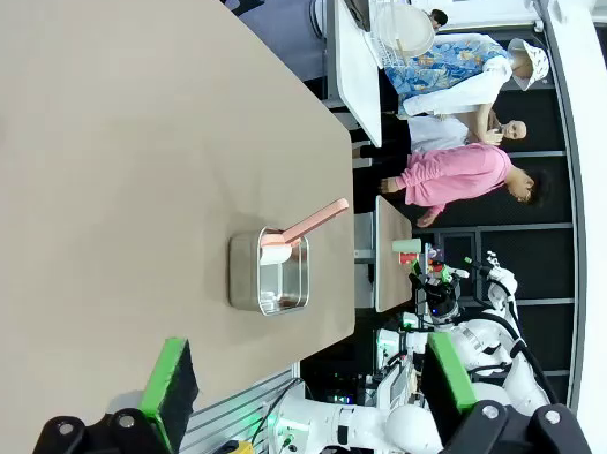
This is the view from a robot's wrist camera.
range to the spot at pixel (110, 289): 38.2 cm.
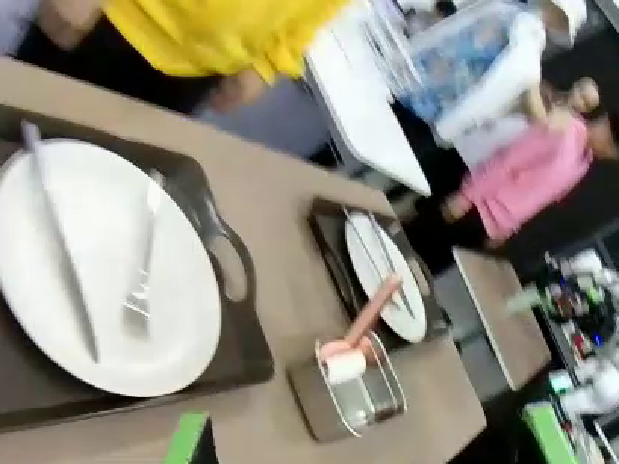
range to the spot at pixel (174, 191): 63.2 cm.
